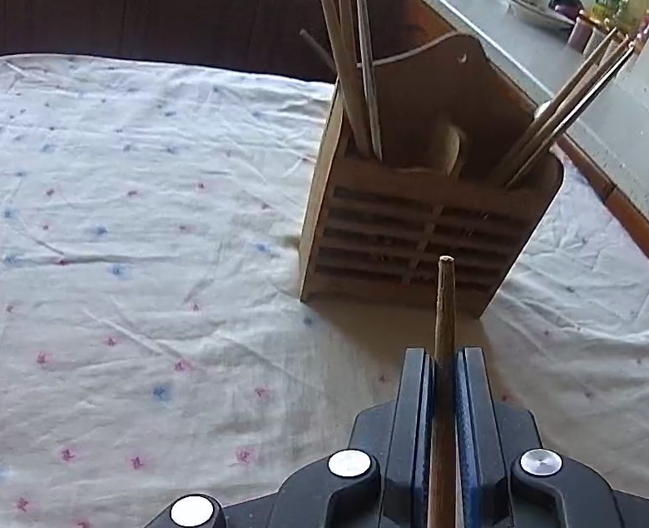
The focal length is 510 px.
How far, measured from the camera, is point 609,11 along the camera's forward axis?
3.766 feet

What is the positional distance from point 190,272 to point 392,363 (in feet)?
0.527

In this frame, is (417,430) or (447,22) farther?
(447,22)

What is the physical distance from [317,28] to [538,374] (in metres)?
1.232

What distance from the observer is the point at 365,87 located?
0.899 ft

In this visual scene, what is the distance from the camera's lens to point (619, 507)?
0.064 meters

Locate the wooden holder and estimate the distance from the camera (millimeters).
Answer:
(428, 239), 347 millimeters

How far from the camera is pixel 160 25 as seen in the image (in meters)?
1.244

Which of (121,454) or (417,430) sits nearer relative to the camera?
(417,430)

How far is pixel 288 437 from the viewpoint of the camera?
29.7 centimetres

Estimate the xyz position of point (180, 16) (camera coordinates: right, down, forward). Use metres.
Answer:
(-0.419, -0.646, 1.240)

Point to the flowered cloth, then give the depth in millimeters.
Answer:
(61,247), 356 millimeters

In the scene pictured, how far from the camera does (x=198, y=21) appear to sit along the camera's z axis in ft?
4.137

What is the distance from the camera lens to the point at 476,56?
0.325 metres

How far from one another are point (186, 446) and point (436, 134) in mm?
259

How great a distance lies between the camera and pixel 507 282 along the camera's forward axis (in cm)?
44.5

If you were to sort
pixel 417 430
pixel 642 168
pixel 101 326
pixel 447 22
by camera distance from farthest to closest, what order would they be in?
pixel 447 22, pixel 642 168, pixel 101 326, pixel 417 430

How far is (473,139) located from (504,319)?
15.5 centimetres

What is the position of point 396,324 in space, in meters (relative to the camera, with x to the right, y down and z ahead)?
(0.053, 0.045, 0.383)
